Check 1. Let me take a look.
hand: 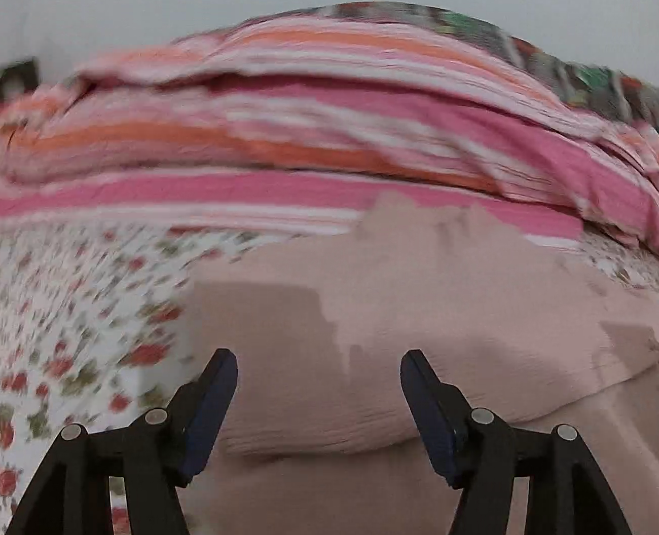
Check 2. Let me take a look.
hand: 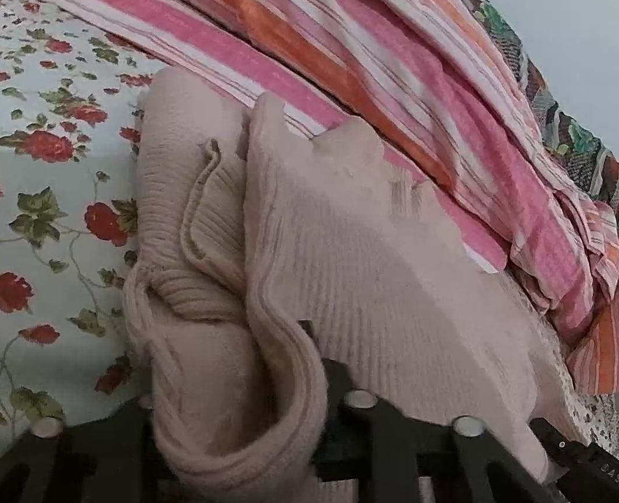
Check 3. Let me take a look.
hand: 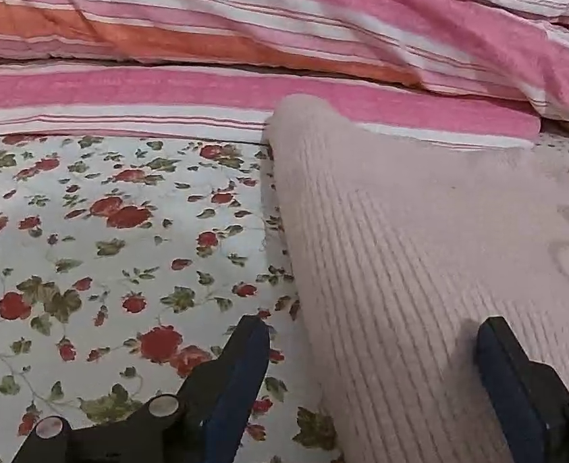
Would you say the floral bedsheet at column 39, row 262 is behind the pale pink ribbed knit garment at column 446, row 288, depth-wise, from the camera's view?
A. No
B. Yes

B

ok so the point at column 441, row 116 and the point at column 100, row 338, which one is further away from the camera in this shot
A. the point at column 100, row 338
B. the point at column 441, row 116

B

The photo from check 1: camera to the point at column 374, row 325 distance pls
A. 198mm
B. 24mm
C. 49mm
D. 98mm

A

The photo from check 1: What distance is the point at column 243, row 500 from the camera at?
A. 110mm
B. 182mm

A

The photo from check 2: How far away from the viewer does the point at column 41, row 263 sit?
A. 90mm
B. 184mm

A

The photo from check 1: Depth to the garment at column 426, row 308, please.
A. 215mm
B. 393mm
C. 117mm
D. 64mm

A

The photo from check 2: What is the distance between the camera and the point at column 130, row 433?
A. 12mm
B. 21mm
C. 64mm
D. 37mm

C

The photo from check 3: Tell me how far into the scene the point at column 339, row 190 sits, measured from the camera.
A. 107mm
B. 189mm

B

